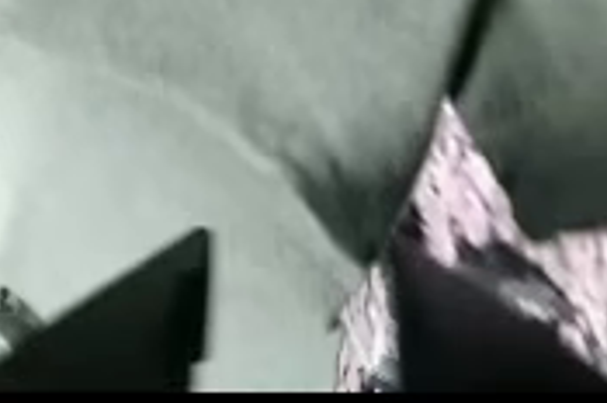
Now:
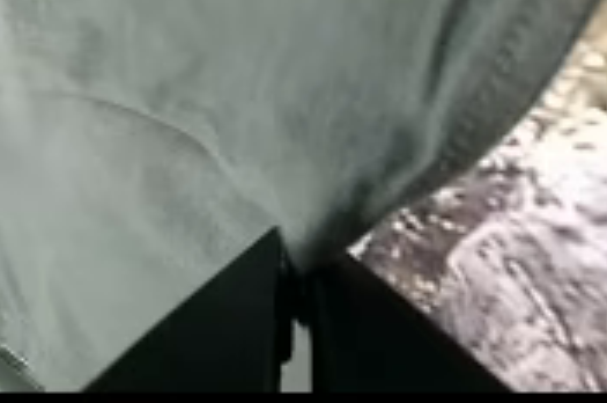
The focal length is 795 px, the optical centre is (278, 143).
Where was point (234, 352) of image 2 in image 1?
on the gripper
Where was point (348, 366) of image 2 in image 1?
on the gripper
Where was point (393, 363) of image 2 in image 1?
on the gripper
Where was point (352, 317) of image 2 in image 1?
on the gripper
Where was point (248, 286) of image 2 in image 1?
on the gripper
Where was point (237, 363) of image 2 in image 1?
on the gripper
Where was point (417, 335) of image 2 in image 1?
on the gripper
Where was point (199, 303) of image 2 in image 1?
on the gripper
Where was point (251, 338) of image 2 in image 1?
on the gripper
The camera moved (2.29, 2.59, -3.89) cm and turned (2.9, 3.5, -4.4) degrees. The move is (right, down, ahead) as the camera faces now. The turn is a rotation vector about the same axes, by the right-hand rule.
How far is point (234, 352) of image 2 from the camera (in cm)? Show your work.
Match in image 1: it moves with the camera, so can't triangulate
Depth: about 10.9 cm
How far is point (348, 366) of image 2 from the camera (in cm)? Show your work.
Match in image 1: it moves with the camera, so can't triangulate
Depth: about 11.1 cm
